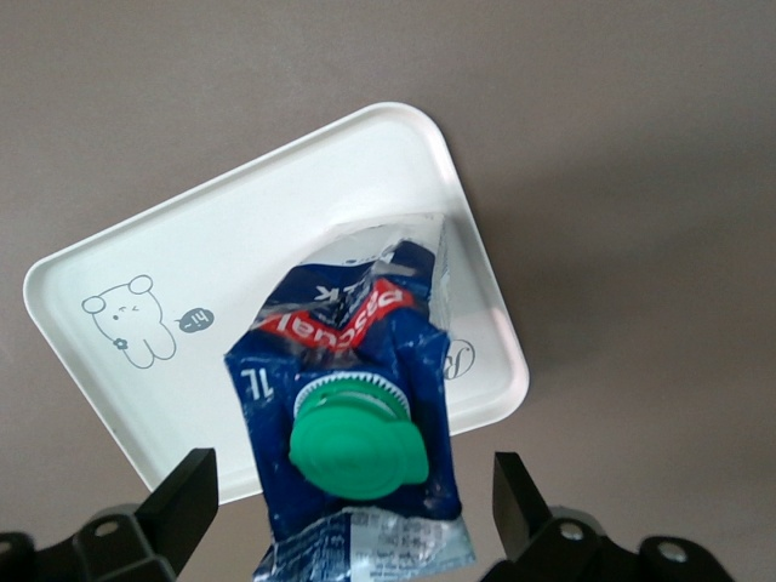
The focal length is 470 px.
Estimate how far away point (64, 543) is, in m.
0.106
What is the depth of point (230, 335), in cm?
32.5
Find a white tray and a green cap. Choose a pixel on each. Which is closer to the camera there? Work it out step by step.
White tray: at (214, 247), depth ≈ 30.5 cm
Green cap: at (357, 443), depth ≈ 11.1 cm
Depths: 11.1 < 30.5
Answer: green cap
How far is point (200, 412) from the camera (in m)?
0.347
